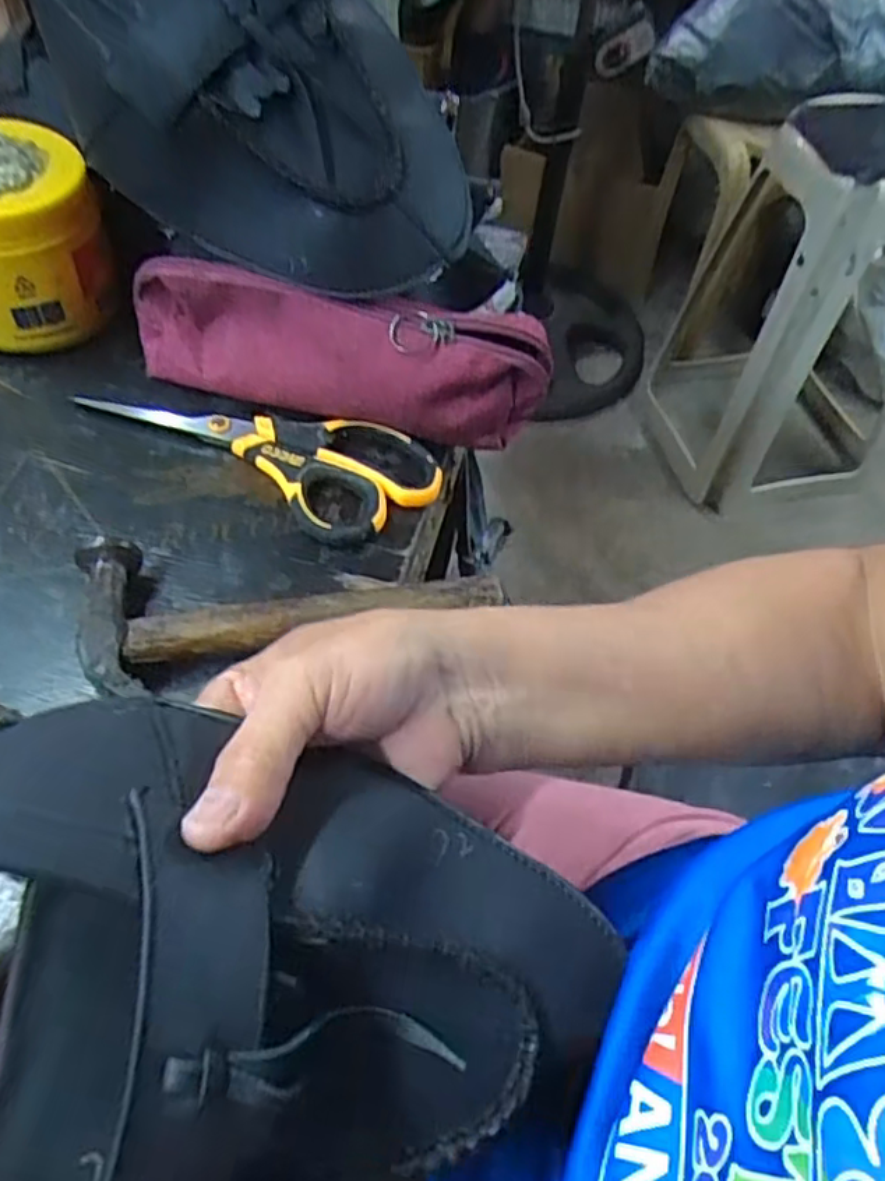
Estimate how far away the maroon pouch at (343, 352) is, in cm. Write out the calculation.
Edges: (137, 323), (546, 391)
Actual size parallel to the image plane ~ 22.9 cm
Size in pixels = sqrt((546 - 137)**2 + (391 - 323)**2) = 415 px
Focal length ~ 830 px
Distance from the camera = focal length * actual size / size in pixels = 830 * 22.9 / 415 = 45.8 cm
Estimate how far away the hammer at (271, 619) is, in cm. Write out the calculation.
Edges: (82, 601), (506, 601)
Actual size parallel to the image plane ~ 19.7 cm
Size in pixels = 506 - 82 = 424 px
Distance from the camera = focal length * actual size / size in pixels = 830 * 19.7 / 424 = 38.6 cm
